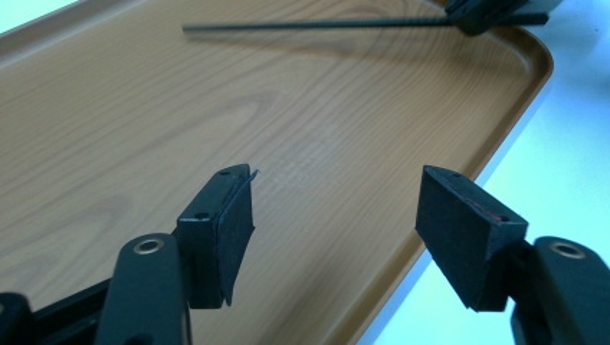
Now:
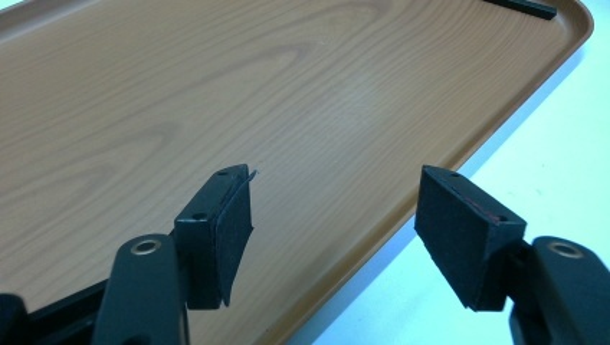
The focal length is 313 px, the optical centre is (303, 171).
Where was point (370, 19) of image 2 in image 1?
[334, 62]
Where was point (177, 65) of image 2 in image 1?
[125, 126]
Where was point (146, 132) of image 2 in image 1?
[89, 211]
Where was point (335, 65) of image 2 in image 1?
[300, 116]
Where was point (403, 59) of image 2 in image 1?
[371, 106]
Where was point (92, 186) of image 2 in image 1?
[23, 284]
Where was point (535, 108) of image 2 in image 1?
[507, 152]
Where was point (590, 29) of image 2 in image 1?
[550, 66]
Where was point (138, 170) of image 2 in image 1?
[81, 259]
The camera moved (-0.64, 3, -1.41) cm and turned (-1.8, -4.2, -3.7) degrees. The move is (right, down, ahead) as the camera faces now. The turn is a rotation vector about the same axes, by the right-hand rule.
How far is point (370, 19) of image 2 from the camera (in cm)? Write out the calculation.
In image 1: (334, 62)
Lens distortion: small
Corrected for the turn = (334, 62) rotated by (1.8, 4.2, 3.7) degrees = (365, 53)
Disparity in y = 53 − 19 = 34 px
Pixels from centre = 53 − 171 = -118 px
Depth = (focal length × move down − pixels from centre × move ahead) / disparity = (313 × 3 − (-118) × (-1.41)) / 34 = (939 − 166.38) / 34 = 772.62 / 34 = 22.7 cm
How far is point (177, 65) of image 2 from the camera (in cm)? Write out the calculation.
In image 1: (125, 126)
Lens distortion: small
Corrected for the turn = (125, 126) rotated by (1.8, 4.2, 3.7) degrees = (157, 107)
Disparity in y = 107 − 65 = 42 px
Pixels from centre = 107 − 171 = -64 px
Depth = (focal length × move down − pixels from centre × move ahead) / disparity = (313 × 3 − (-64) × (-1.41)) / 42 = (939 − 90.24) / 42 = 848.76 / 42 = 20.2 cm
